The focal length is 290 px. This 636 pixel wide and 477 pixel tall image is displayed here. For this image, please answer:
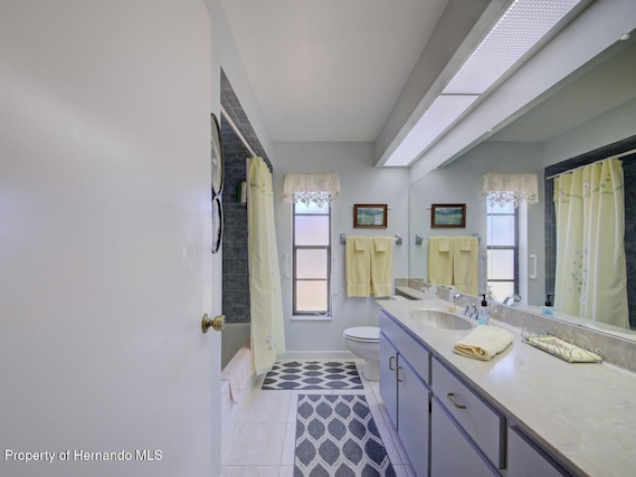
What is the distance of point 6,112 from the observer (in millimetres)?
320

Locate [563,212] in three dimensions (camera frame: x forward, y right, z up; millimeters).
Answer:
(1391, 1176, 122)

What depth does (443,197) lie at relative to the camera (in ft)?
8.40

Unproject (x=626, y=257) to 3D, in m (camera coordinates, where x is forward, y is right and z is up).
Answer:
(1.10, 1.17, -0.07)

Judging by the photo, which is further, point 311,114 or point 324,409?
point 311,114

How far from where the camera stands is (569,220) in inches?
53.5

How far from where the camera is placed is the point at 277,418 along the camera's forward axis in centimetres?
208

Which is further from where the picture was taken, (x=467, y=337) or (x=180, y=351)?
(x=467, y=337)

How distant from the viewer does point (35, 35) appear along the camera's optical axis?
0.35 meters

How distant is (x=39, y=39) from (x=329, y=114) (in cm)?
243

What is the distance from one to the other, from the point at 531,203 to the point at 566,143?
339 mm

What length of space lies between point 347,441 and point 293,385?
33.1 inches

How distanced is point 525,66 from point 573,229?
861 millimetres

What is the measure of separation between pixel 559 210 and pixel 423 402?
1.13 meters

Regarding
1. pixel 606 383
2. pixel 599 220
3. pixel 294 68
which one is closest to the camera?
pixel 606 383

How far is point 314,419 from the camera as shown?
6.76 ft

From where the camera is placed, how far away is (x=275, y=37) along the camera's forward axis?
165cm

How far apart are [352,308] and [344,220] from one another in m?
0.98

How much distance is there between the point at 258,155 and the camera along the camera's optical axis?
2775mm

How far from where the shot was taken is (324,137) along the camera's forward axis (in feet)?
10.2

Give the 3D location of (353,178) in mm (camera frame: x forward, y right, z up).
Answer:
(3223, 400, 669)

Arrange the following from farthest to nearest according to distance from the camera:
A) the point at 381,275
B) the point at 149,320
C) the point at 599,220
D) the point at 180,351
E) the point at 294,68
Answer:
the point at 381,275, the point at 294,68, the point at 599,220, the point at 180,351, the point at 149,320

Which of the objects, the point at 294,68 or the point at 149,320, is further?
the point at 294,68
